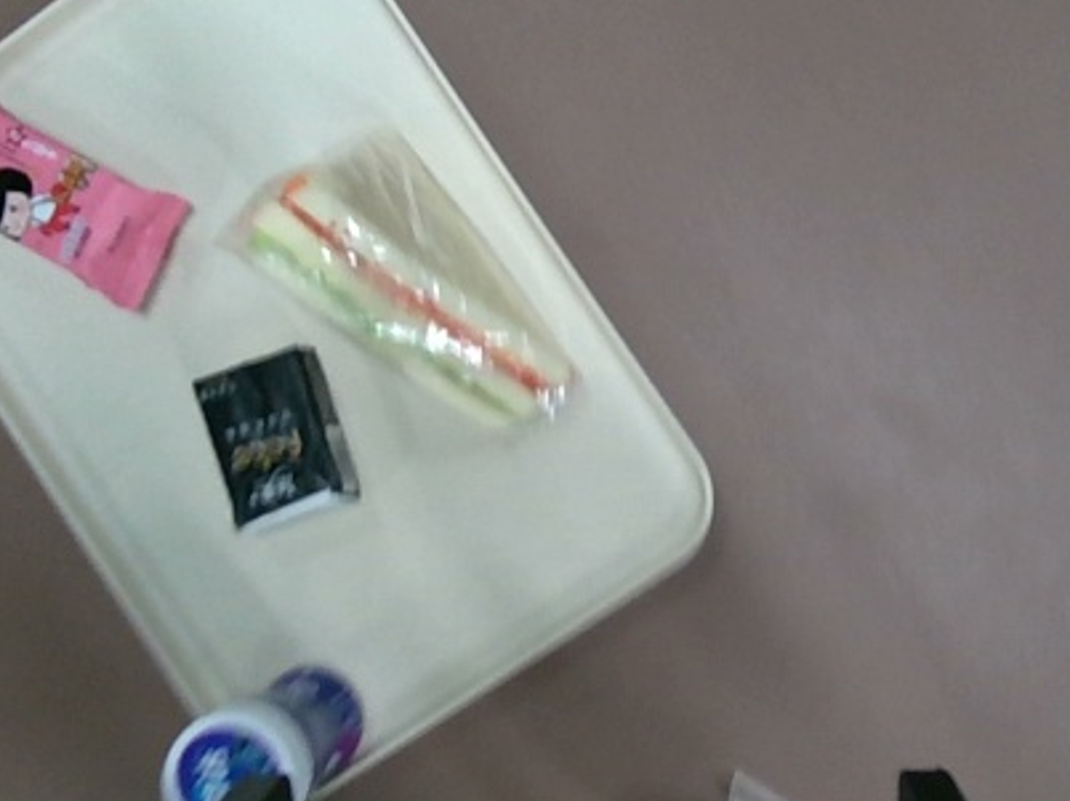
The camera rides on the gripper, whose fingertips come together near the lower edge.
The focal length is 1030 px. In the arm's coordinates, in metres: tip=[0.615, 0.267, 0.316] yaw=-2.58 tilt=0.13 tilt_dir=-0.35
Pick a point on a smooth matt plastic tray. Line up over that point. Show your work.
Smooth matt plastic tray: pixel (238, 43)
Where the gripper would land: (712, 529)
Offset right in the picture: about -0.219 m
Offset up in the picture: about 0.232 m
Picture right, in the arm's axes = (cos(yaw), sin(yaw)) = (cos(-2.58), sin(-2.58)) = (-0.846, -0.533)
Picture up, in the arm's axes = (-sin(yaw), cos(yaw)) = (0.533, -0.846)
Move = offset right * picture right + offset up * picture up = -0.219 * (-0.846, -0.533) + 0.232 * (0.533, -0.846) = (0.309, -0.080) m
Target = tip + move = (0.615, 0.267) + (0.309, -0.080) = (0.924, 0.187) m
Distance to move = sqrt(0.309^2 + (-0.080)^2) = 0.319 m
Already lined up (within 0.02 m)? 0.319 >= 0.02, so no
